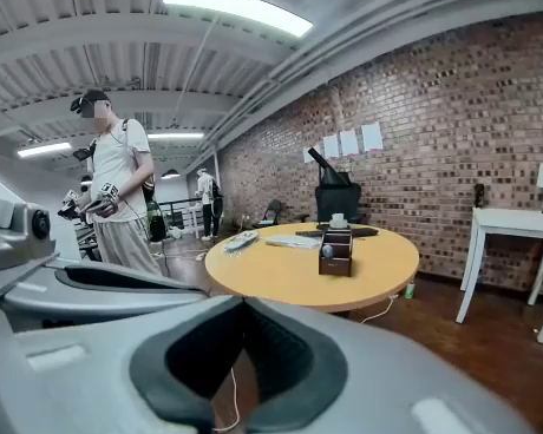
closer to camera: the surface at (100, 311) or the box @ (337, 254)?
The surface at (100, 311).
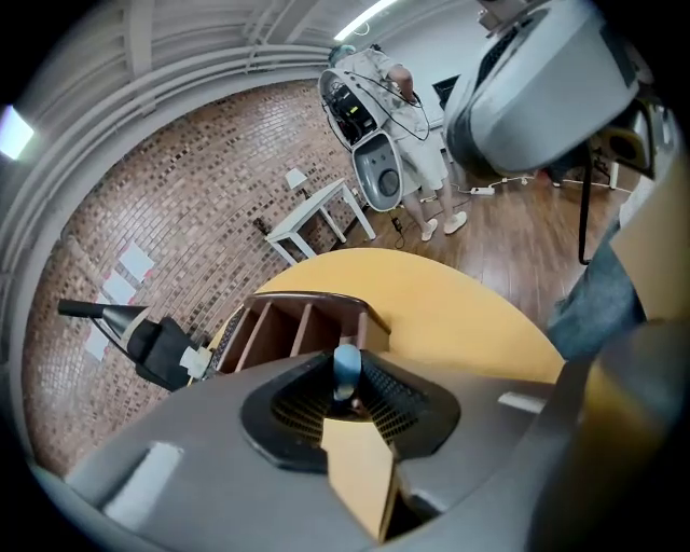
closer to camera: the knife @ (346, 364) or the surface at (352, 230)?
The knife @ (346, 364).
